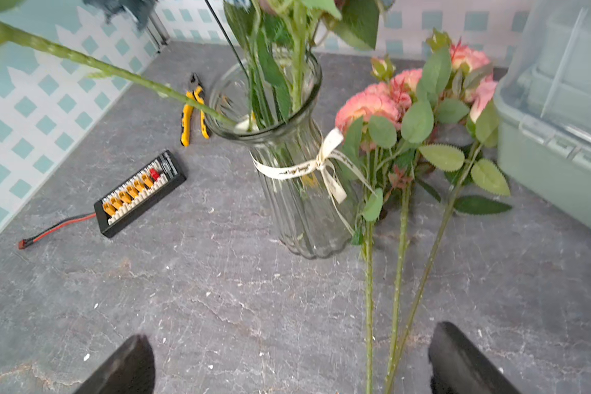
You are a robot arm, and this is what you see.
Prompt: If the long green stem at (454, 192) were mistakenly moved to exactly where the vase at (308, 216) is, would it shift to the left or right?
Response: left

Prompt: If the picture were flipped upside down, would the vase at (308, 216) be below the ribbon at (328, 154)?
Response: no

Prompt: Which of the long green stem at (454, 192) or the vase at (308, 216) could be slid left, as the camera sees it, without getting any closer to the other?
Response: the vase

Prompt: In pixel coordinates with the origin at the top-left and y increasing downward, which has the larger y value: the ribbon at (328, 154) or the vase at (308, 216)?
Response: the vase

